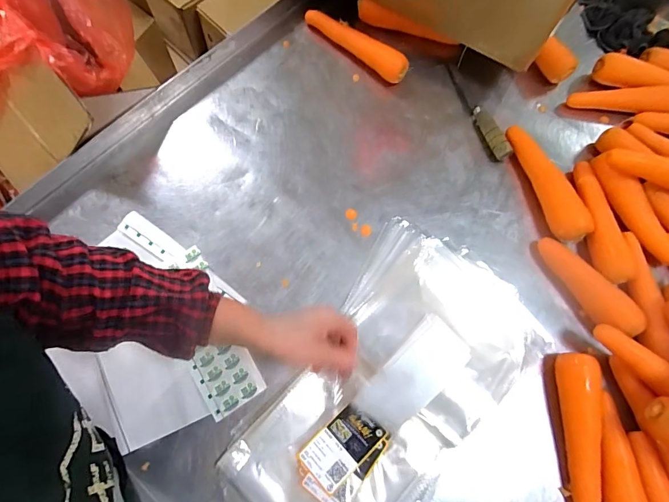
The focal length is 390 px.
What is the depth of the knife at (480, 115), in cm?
64.1
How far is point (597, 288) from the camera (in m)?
0.532
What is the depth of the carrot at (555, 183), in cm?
59.4
